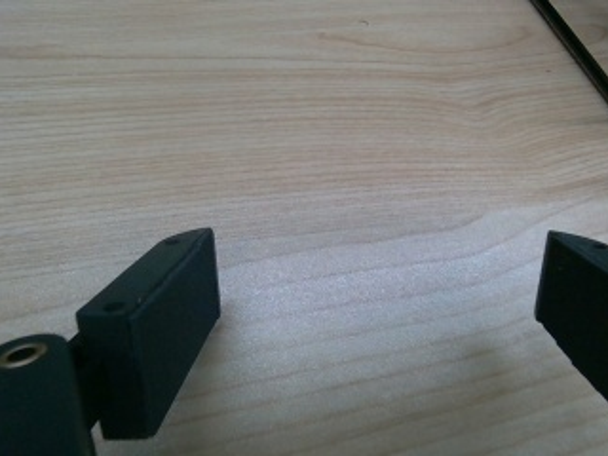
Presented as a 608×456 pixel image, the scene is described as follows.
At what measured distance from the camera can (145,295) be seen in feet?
0.218

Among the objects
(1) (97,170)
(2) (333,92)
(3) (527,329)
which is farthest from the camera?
(2) (333,92)

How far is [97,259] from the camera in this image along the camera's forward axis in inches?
4.56

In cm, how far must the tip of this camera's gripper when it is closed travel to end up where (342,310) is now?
1.8

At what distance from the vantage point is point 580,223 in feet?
0.420

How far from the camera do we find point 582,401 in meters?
0.100

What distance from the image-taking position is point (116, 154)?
0.441 feet

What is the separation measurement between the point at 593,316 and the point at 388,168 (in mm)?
78

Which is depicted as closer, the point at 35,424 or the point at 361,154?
the point at 35,424

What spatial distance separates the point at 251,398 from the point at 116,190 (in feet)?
0.240

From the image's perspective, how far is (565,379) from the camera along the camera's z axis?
0.337 feet

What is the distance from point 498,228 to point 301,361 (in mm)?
74

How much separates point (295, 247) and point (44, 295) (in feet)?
0.215

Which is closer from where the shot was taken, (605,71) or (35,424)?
(35,424)

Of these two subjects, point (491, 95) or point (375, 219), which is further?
point (491, 95)

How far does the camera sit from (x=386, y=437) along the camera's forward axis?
0.312 ft

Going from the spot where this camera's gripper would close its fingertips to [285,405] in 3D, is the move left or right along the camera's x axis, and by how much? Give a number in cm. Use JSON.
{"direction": "left", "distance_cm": 2.4}

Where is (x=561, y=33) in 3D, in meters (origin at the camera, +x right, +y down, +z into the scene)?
(0.118, -0.090, 0.178)

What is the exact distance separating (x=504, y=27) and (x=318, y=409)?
7.21 inches

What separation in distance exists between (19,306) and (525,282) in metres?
0.137

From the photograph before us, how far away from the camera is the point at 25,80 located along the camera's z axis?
0.149 m

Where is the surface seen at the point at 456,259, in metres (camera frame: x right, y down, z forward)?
(0.046, 0.009, 0.120)

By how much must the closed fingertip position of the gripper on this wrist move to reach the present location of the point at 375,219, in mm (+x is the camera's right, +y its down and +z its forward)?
(2, -9, 15)

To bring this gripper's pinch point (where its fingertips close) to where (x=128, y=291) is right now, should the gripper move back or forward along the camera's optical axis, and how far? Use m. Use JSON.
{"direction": "back", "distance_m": 0.043}

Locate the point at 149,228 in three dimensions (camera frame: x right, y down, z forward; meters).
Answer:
(-0.044, 0.000, 0.121)

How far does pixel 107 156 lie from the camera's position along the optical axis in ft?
0.439

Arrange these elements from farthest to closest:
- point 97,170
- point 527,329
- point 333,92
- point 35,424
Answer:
point 333,92 → point 97,170 → point 527,329 → point 35,424
